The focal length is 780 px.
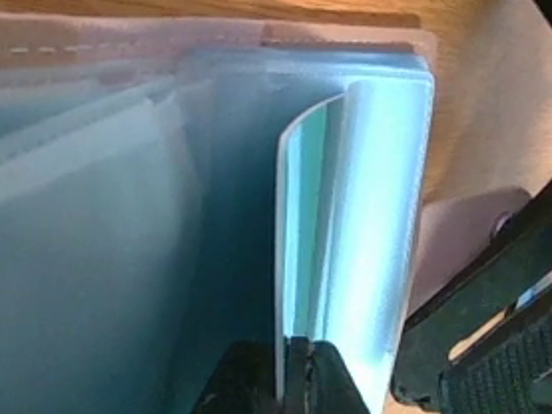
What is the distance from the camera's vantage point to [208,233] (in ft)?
0.375

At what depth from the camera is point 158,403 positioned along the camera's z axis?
0.374 ft

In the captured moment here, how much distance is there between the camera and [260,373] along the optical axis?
0.285 feet

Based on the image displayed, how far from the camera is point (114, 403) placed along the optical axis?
10.5cm

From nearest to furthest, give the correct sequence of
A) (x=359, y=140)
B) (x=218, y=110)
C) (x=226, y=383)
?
(x=226, y=383) → (x=218, y=110) → (x=359, y=140)

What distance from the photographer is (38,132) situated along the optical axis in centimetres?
8.2

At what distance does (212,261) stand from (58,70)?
0.044 m

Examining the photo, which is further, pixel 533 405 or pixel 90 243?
pixel 533 405

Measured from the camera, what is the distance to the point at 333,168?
0.447ft

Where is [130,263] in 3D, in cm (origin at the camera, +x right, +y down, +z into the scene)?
(-1.9, 0.7, 10.1)

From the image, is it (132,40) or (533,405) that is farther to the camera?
(533,405)

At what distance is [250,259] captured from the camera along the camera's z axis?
4.83 inches

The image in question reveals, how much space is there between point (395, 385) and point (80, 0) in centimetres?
12.3

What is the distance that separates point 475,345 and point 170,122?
0.079m

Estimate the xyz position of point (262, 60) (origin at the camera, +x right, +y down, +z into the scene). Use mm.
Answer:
(-2, -22, 114)

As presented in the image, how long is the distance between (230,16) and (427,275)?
0.338 ft

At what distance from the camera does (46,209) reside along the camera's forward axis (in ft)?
0.284

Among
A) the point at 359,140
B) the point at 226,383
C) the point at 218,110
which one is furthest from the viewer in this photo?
the point at 359,140

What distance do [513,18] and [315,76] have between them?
100mm

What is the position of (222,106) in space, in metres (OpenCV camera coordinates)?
(-0.008, -0.014, 0.109)

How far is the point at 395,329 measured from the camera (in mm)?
161

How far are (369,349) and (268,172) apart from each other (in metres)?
0.049

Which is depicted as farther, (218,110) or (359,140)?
(359,140)
